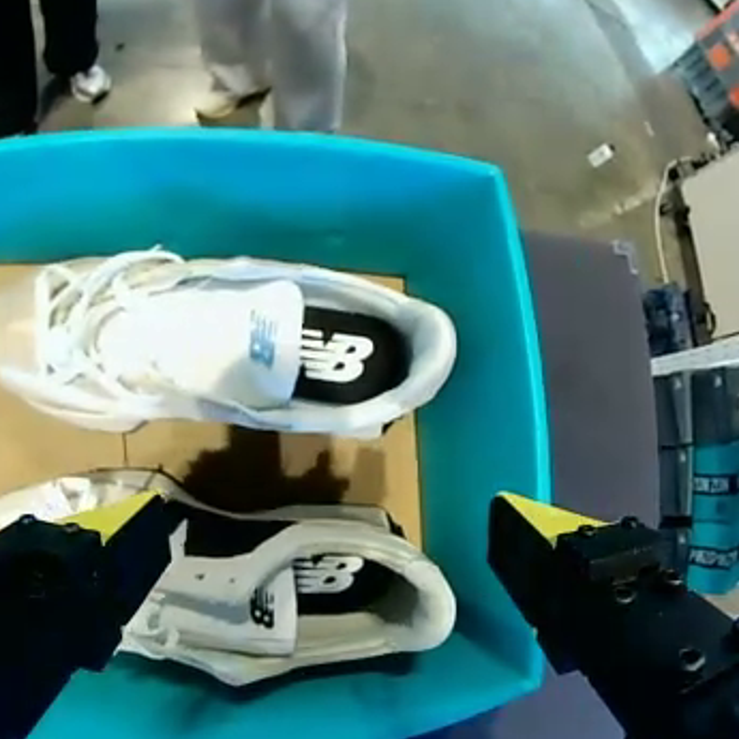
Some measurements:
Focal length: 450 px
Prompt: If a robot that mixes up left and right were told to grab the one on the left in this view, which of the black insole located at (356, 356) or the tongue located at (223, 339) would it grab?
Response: The black insole.

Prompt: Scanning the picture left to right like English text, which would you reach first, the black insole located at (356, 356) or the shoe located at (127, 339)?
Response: The shoe.

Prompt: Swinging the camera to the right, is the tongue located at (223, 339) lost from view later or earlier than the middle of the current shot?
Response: Earlier.

